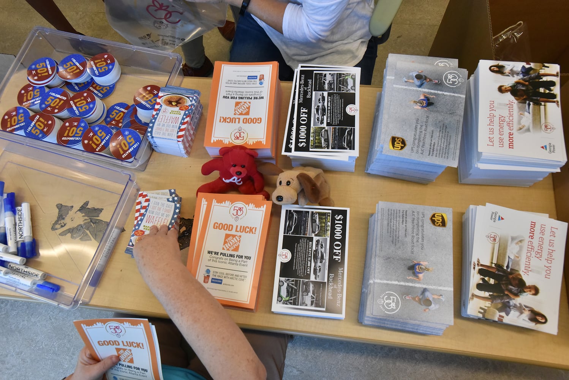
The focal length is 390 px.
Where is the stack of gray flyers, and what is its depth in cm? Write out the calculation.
Location: (408, 269)
Endpoints: (406, 330), (411, 204)
Size in pixels = sqrt((411 - 406)^2 + (330 - 204)^2) = 126 px
True size: about 23.6 cm
Depth = focal length * true size / size in pixels = 390 * 23.6 / 126 = 73.0 cm
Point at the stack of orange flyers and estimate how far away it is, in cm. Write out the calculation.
Location: (229, 246)
Endpoints: (229, 194), (229, 305)
Size in pixels = 305 - 194 = 111 px
True size: about 22.2 cm
Depth = focal length * true size / size in pixels = 390 * 22.2 / 111 = 78.0 cm
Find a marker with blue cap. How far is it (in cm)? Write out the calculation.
Location: (10, 223)
Endpoints: (8, 193), (12, 253)
Size in pixels = sqrt((12 - 8)^2 + (253 - 193)^2) = 60 px
True size: about 13.0 cm
Depth = focal length * true size / size in pixels = 390 * 13.0 / 60 = 84.5 cm
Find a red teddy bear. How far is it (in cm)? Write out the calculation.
Location: (234, 172)
Endpoints: (201, 169), (262, 175)
Size in pixels = sqrt((262 - 201)^2 + (175 - 169)^2) = 61 px
True size: about 12.8 cm
Depth = focal length * true size / size in pixels = 390 * 12.8 / 61 = 81.8 cm
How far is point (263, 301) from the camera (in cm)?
77.9
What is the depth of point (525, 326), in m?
0.714
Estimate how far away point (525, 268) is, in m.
0.731
